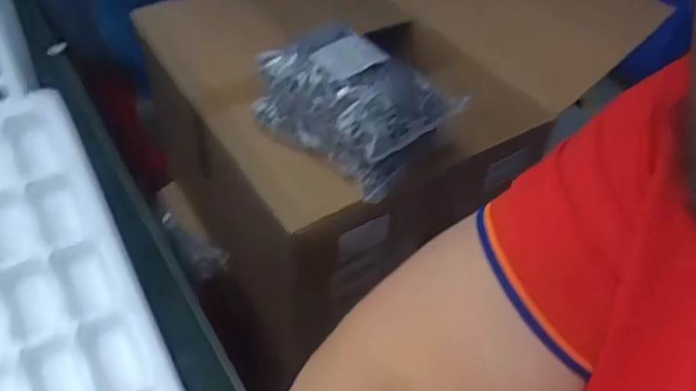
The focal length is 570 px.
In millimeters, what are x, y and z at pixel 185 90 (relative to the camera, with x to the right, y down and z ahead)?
(-236, -152, 824)

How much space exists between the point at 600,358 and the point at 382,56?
16.17 inches

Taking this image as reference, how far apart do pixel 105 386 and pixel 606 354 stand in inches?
10.33

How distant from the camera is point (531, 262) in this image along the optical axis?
0.276 meters

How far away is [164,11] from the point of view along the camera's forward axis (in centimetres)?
71.9

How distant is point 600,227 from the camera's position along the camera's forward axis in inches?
9.93

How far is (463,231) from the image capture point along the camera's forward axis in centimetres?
32.6

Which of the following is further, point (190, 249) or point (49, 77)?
point (190, 249)

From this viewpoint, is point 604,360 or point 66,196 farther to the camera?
point 66,196

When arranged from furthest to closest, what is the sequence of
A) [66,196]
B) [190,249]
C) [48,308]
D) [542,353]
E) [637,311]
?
[190,249] → [66,196] → [48,308] → [542,353] → [637,311]

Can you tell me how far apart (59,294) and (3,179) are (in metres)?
0.089

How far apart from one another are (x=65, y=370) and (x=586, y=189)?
29.3 cm

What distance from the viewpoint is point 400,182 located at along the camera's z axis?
0.615 m

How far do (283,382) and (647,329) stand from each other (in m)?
0.591

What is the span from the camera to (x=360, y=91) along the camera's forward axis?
0.576 metres

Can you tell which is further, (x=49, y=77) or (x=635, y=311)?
(x=49, y=77)

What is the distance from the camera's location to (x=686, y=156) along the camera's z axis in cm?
23.7

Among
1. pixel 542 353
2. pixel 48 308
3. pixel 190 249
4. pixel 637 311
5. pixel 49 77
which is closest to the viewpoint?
pixel 637 311

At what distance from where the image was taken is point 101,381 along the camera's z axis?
0.319 metres

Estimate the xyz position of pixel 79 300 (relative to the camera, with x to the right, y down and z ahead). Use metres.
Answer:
(-0.160, 0.063, 0.339)

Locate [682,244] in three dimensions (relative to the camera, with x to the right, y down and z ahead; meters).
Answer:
(0.135, 0.020, 0.229)

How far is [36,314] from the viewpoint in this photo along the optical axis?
330mm

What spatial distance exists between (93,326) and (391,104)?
1.149ft
